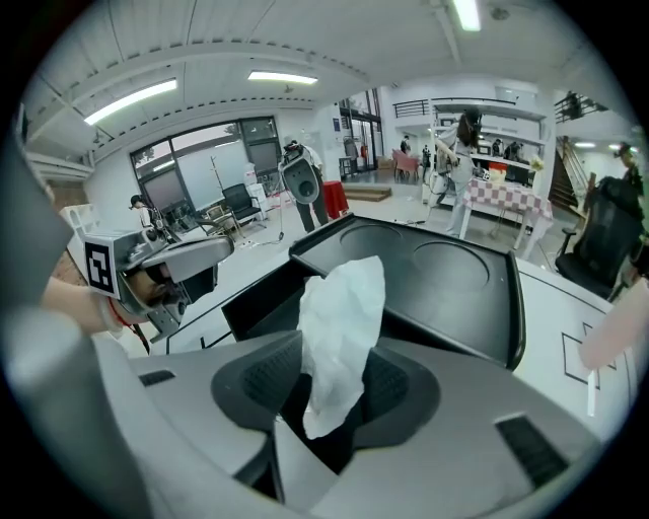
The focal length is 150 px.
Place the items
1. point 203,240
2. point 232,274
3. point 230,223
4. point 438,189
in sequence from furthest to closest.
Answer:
point 230,223, point 232,274, point 438,189, point 203,240

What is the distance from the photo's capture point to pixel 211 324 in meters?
0.20

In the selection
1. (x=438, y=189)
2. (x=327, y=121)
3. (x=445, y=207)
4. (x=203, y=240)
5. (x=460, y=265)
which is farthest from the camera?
(x=327, y=121)

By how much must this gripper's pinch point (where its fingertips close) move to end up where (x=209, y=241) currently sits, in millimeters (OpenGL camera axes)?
(-127, 71, -49)

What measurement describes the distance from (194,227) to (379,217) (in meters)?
4.12

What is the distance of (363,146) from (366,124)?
3.308 feet

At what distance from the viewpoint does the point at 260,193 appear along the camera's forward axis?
11.014ft

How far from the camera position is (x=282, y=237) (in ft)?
8.58

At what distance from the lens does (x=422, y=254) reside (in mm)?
150

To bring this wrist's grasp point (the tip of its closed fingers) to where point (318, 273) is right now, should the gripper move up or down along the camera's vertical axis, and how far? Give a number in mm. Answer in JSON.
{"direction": "up", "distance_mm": 36}

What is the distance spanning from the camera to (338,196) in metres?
2.19

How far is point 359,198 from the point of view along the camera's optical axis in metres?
3.51

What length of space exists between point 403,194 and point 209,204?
4.79m

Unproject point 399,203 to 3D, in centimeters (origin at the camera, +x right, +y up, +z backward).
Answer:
(160.6, 114.4, -296.8)

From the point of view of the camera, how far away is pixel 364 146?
5.03 metres

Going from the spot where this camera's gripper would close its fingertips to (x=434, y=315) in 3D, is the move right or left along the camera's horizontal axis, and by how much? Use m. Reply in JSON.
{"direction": "right", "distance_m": 0.089}

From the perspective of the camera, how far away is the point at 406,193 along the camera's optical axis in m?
3.32

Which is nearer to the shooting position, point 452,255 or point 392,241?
point 452,255

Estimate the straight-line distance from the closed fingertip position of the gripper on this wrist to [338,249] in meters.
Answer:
0.10

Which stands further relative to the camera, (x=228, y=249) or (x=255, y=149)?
(x=255, y=149)

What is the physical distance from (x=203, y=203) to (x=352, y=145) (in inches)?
195.12

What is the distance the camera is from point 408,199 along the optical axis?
3115 millimetres

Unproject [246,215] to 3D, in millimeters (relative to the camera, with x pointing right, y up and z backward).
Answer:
(-1504, 814, -2763)

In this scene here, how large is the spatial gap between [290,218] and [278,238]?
0.88 meters

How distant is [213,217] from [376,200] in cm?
377.0

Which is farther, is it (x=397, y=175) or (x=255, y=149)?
(x=397, y=175)

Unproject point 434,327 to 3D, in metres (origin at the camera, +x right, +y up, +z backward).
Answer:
(0.077, -0.049, -0.087)
